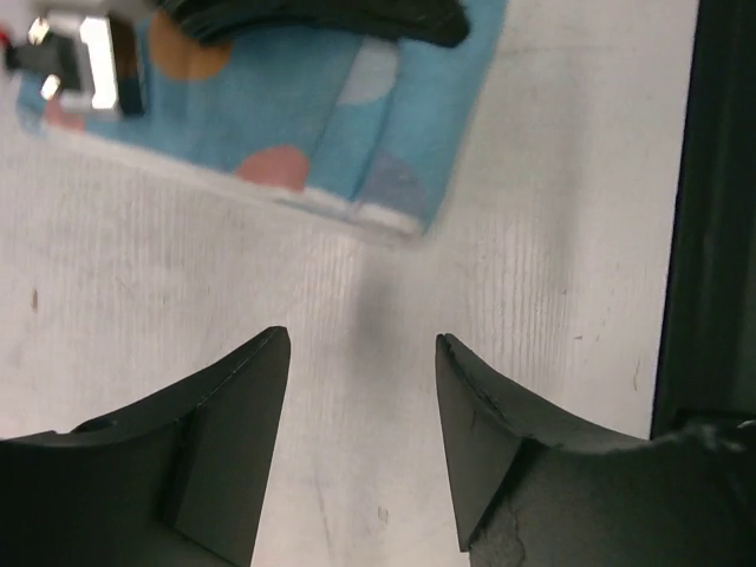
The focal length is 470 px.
How much more must the gripper move forward for its fingers to be level with the blue towel at (343, 121)? (in millimetres)
Answer:
135
Q: lateral offset of the blue towel at (343, 121) from the end effector's fingertips. (in millimetres) Use signs: + is right.
Answer:
-14
